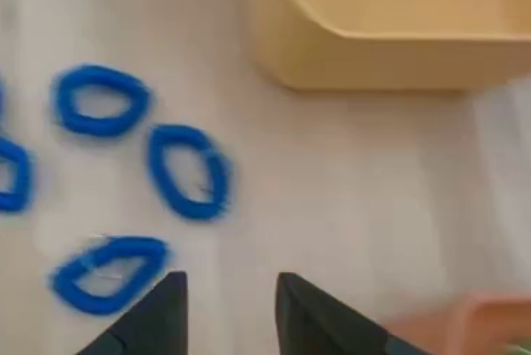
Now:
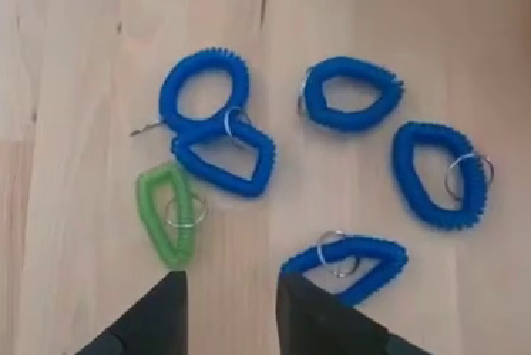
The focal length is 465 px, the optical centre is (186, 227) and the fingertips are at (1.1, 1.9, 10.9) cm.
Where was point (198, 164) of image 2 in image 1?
out of view
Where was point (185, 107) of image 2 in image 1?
out of view
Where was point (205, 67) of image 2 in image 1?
out of view
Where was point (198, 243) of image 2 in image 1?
out of view
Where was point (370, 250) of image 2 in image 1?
[138, 248]
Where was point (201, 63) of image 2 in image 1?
out of view
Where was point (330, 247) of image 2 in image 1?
[101, 251]
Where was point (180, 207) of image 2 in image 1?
out of view
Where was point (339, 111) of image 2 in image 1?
[93, 118]
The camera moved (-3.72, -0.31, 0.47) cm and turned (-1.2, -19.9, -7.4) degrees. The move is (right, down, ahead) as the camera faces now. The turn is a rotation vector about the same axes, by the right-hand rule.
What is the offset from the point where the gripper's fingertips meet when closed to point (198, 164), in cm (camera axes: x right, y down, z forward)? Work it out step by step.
Match in image 1: out of view, so can't triangulate
Depth by eye ≈ 25.6 cm
Right of the camera = (x - centre x) · depth / focal length = (198 - 186) · 25.6 / 465 = 0.7 cm
Down from the camera = (y - centre y) · depth / focal length = (164 - 227) · 25.6 / 465 = -3.5 cm
Offset = (right, down, depth) - fingertips = (0.7, -3.5, 25.6) - (1.1, 1.9, 10.9) = (-0.4, -5.4, 14.7) cm
Would closing now pinch that exact spot? no
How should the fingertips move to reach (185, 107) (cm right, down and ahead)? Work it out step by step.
Match in image 1: out of view, so can't triangulate
Depth by eye ≈ 27.0 cm
Right of the camera = (x - centre x) · depth / focal length = (185 - 186) · 27.0 / 465 = -0.1 cm
Down from the camera = (y - centre y) · depth / focal length = (107 - 227) · 27.0 / 465 = -7.0 cm
Offset = (right, down, depth) - fingertips = (-0.1, -7.0, 27.0) - (1.1, 1.9, 10.9) = (-1.2, -8.9, 16.1) cm
Would closing now pinch that exact spot? no
